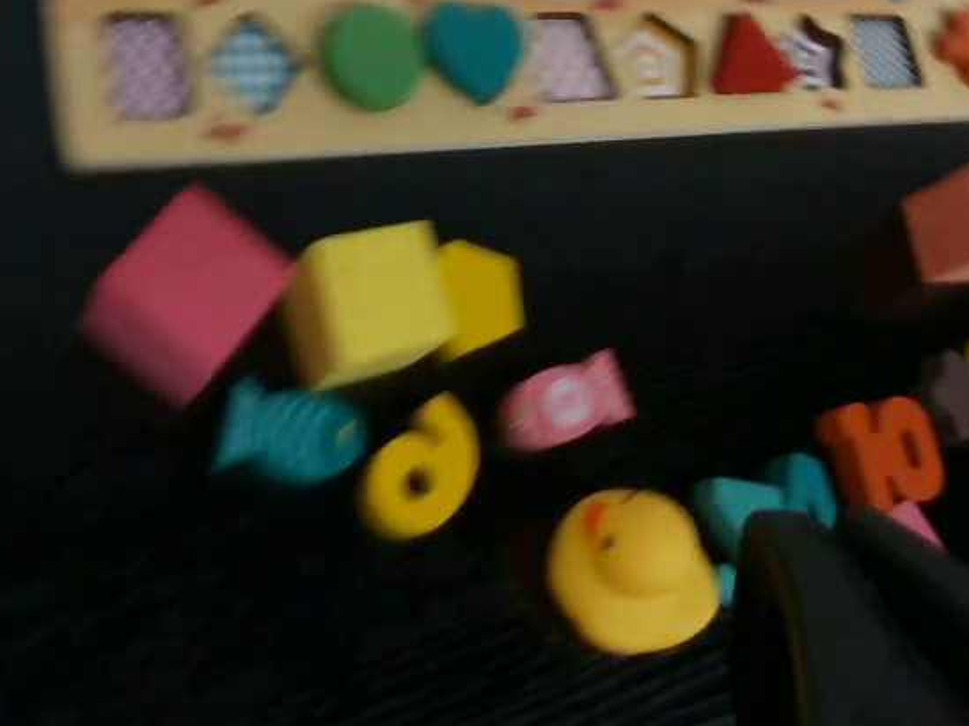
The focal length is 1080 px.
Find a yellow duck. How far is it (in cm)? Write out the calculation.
Position in the image: (627, 568)
Edges: (592, 494), (663, 649)
Size in pixels = √((663 - 592)² + (649 - 494)²) = 170 px
Real size ≈ 4.7 cm
Depth = focal length · real size / size in pixels = 1080 · 4.7 / 170 = 29.9 cm
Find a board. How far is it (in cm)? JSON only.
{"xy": [377, 134], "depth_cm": 37.4}
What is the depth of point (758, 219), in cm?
42.9
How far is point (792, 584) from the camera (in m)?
0.10
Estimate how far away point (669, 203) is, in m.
0.41
